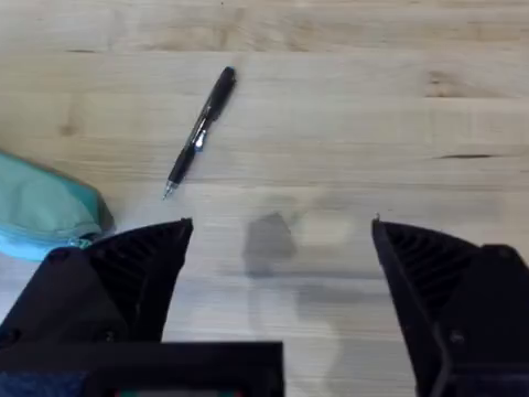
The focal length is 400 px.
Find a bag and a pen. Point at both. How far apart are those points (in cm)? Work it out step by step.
Bag: pixel (9, 199), depth ≈ 33.8 cm
Pen: pixel (200, 129), depth ≈ 40.6 cm
Difference in the image plane ≈ 16.2 cm
Depth difference = 40.6 − 33.8 = 6.8 cm
Straight-line distance = √(difference in the image plane² + depth difference²) = √(16.2² + 6.8²) = 17.6 cm
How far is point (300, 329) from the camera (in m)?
0.392
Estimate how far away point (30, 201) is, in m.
0.346
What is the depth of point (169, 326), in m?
0.400
